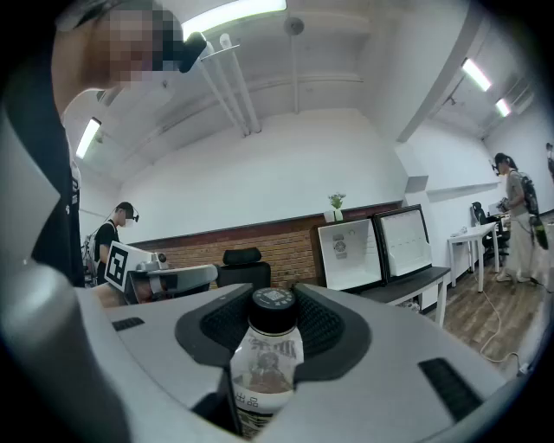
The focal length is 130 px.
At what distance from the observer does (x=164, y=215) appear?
170.6 cm

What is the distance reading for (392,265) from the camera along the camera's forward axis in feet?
2.083

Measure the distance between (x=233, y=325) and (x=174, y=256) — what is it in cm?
226.8

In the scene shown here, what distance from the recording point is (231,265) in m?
1.167

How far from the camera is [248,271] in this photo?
3.876 feet

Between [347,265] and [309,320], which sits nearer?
[309,320]

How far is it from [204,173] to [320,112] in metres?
2.071

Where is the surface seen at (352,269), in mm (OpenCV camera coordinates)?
(615, 410, 928)

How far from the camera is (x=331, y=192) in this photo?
1.406 metres

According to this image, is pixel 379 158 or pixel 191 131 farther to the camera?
pixel 191 131

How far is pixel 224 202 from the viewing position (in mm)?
1572

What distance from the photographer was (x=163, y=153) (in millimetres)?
1970

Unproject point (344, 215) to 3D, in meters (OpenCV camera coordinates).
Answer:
(0.781, -0.034, 1.388)

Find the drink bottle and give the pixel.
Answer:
[264,363]

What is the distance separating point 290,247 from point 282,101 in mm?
2114

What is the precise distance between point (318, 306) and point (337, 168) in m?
1.702

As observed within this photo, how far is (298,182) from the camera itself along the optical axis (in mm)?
1486

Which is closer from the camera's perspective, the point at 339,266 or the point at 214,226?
the point at 339,266
